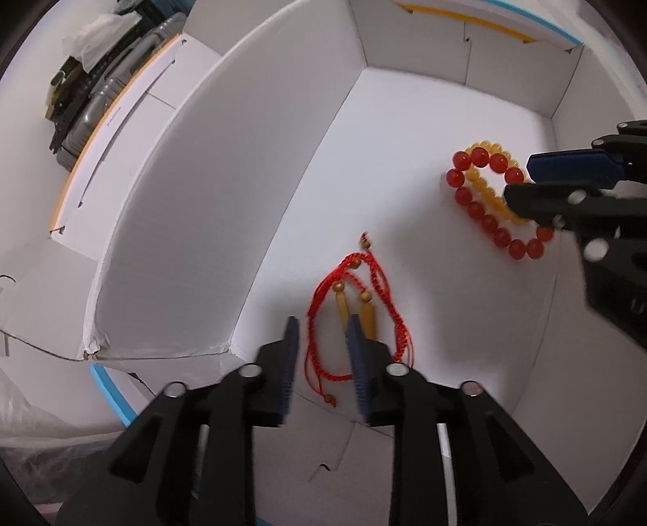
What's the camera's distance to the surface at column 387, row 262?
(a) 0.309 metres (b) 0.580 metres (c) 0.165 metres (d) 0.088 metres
c
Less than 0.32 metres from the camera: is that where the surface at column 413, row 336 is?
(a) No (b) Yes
b
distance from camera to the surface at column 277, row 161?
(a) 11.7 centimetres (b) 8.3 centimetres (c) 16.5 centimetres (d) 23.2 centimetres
c
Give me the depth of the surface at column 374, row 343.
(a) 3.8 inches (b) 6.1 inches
a
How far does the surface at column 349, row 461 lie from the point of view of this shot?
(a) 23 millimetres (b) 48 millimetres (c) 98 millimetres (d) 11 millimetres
c
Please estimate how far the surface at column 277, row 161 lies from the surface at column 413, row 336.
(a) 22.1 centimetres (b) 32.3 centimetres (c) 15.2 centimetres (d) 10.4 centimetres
c
